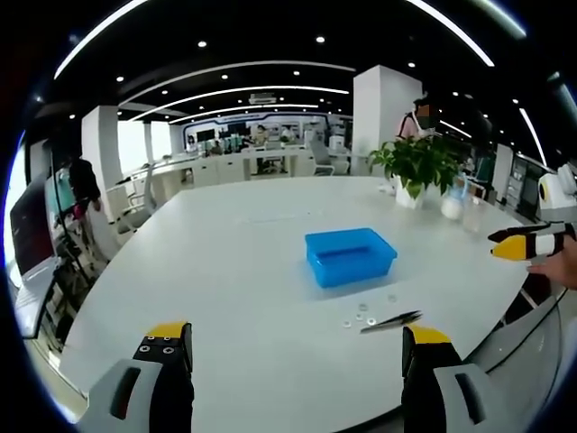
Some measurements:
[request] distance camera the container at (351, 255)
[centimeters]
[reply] Looks like 43 cm.
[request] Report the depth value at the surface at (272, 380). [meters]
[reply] The surface at (272, 380) sits about 0.19 m away.
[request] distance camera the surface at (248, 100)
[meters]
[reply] Roughly 4.58 m.
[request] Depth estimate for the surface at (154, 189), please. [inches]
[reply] It's roughly 94 in from the lens.
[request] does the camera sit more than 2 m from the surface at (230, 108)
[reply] Yes
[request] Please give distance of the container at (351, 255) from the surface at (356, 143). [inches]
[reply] My estimate is 138 in.
